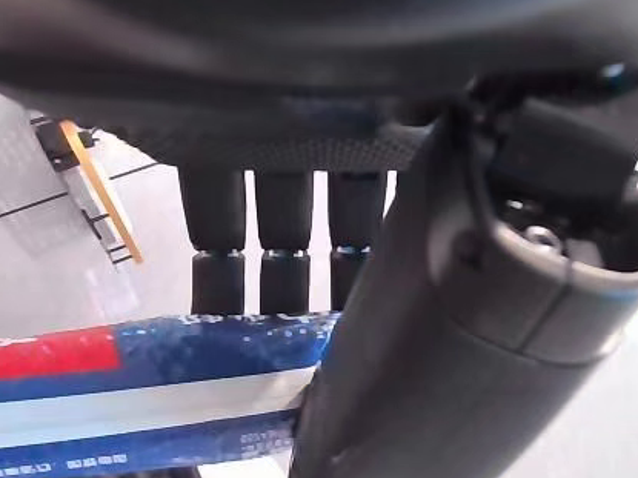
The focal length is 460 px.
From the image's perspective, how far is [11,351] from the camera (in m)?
0.102

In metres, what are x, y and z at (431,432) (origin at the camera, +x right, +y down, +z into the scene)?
(0.016, 0.028, 0.063)

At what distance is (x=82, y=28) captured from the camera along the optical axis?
0.058 m

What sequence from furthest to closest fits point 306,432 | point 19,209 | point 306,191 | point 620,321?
point 19,209 → point 306,191 → point 306,432 → point 620,321

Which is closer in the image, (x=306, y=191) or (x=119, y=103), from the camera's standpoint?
(x=119, y=103)

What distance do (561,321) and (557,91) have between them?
25 mm

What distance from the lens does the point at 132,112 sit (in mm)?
64

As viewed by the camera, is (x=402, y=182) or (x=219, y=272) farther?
(x=219, y=272)

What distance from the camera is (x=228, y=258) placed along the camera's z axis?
0.133m

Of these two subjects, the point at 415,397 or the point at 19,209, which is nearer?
the point at 415,397

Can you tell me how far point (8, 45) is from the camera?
0.194ft

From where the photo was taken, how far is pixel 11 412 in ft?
0.317

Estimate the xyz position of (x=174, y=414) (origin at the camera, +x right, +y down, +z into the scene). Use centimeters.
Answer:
(-3.3, 4.0, 10.0)

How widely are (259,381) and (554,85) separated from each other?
81mm

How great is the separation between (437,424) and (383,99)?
1.75 inches

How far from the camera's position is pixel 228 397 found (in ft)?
0.333

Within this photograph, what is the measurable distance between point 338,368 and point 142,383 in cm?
5.1

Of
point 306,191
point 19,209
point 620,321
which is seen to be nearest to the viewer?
point 620,321

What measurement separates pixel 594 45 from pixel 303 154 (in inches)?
2.32

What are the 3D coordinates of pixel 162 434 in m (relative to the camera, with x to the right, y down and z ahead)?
(-0.036, 0.044, 0.100)

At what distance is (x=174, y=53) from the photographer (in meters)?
0.058

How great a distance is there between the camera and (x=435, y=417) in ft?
0.202

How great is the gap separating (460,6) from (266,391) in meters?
0.083
